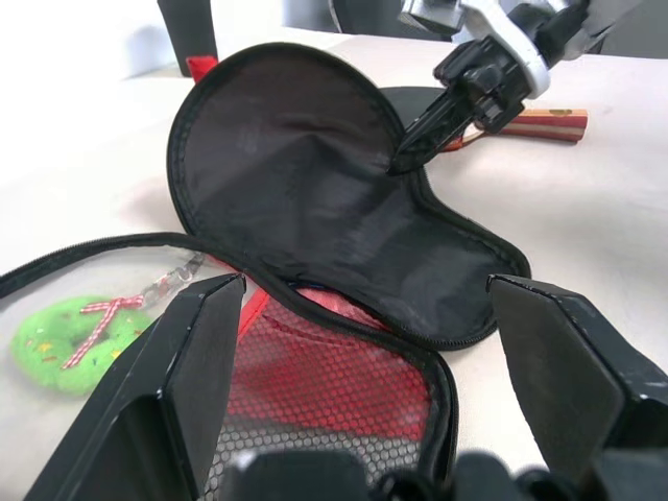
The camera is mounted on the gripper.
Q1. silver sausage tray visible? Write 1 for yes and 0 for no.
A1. 0

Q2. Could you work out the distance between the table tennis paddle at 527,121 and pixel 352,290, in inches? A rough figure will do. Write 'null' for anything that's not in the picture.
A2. 11 inches

